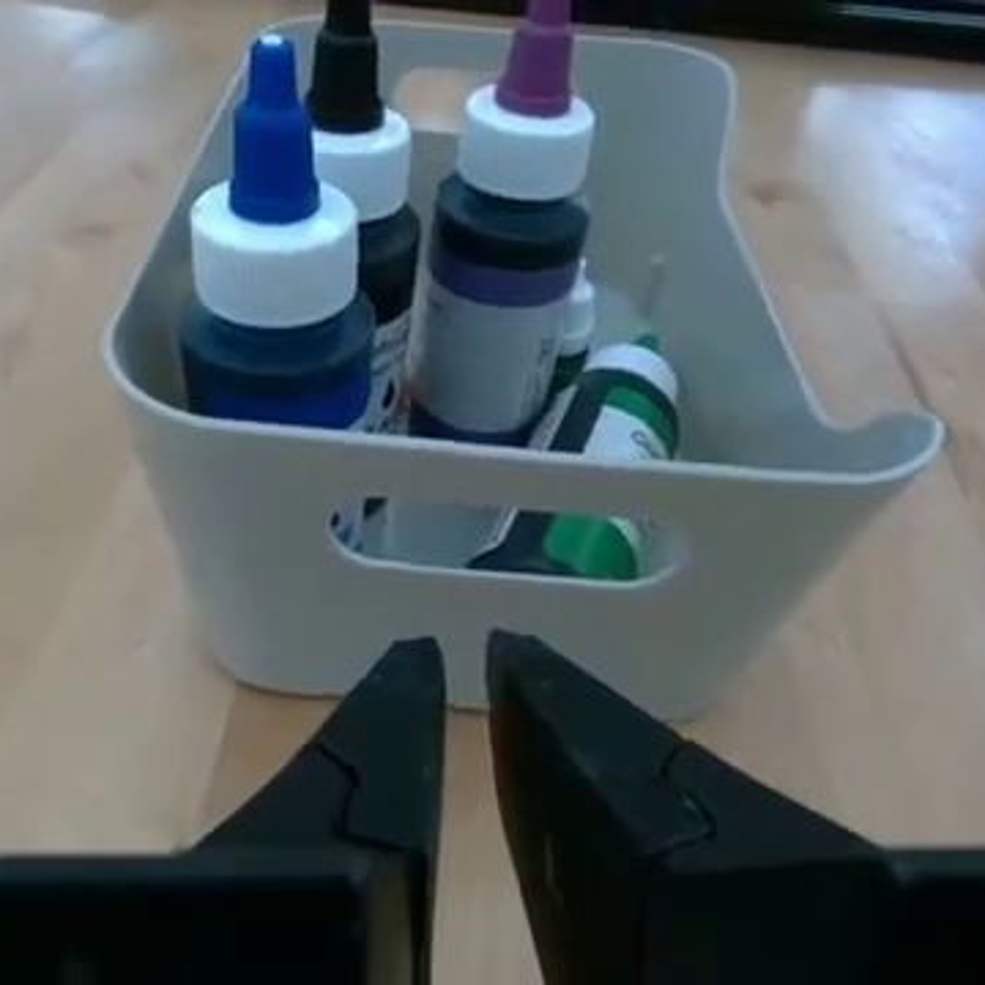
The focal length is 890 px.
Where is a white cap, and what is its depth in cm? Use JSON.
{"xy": [521, 151], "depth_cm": 17.7}
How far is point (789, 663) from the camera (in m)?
0.206
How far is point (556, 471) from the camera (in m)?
0.132
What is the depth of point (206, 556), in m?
0.160
